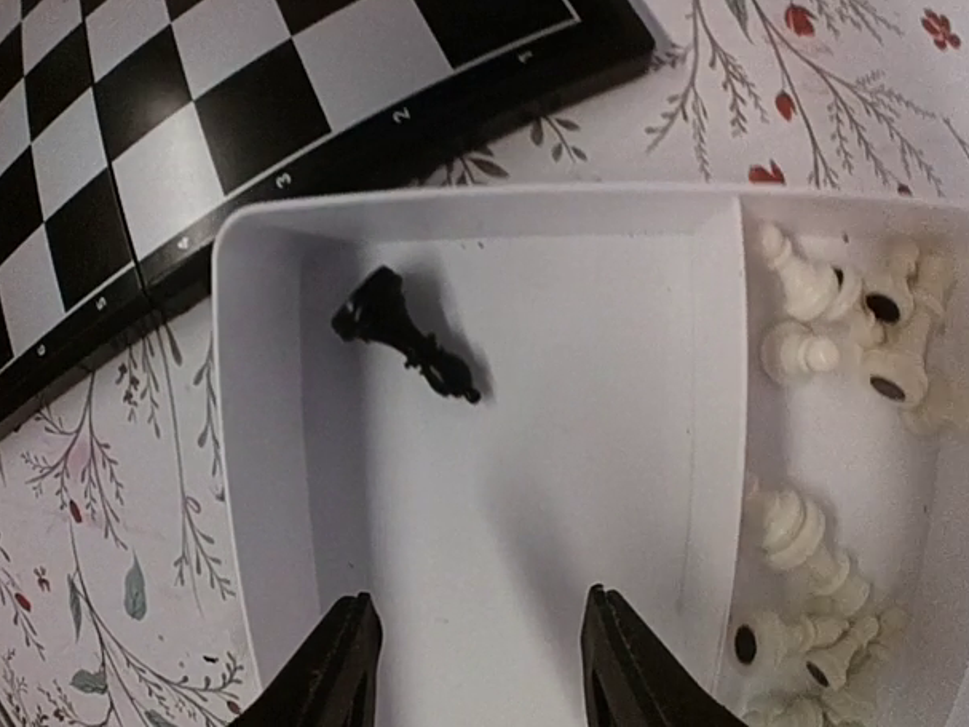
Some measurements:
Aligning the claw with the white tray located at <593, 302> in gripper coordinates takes 2.8 cm to the right and 4.1 cm up.
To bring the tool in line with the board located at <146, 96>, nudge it left.
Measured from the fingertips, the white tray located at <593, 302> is 7.4 cm away.
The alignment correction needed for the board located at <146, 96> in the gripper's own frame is 9.3 cm to the left and 9.6 cm up.
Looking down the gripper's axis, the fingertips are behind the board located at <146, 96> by 8.0 cm.
